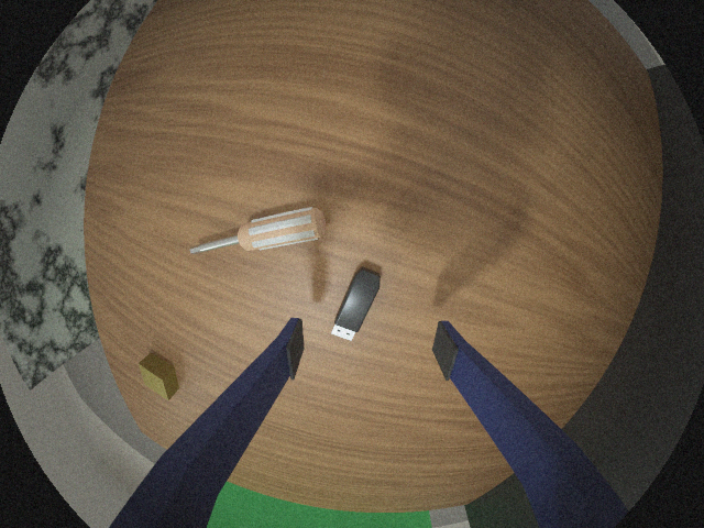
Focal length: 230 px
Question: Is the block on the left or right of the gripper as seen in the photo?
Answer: left

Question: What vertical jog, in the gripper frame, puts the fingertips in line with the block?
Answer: down by 0.079m

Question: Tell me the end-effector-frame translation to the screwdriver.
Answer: left by 0.052m, up by 0.053m, forward by 0.016m

